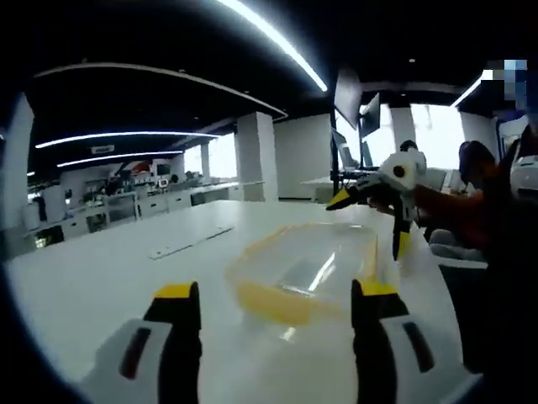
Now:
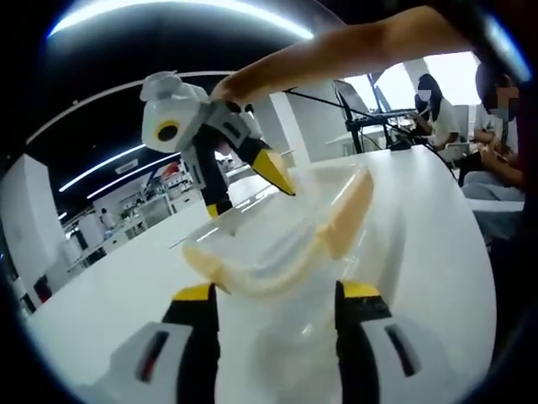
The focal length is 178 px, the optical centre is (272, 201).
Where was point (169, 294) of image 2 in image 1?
hidden
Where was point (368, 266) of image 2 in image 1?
hidden
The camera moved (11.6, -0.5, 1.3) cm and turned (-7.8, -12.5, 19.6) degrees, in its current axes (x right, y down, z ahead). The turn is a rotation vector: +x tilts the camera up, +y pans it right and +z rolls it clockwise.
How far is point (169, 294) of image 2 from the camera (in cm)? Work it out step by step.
Same point in image 1: hidden, so can't triangulate
Depth by eye ~ 21.2 cm
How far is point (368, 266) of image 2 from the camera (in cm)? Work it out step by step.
Same point in image 1: hidden, so can't triangulate
Depth by eye ~ 14.9 cm
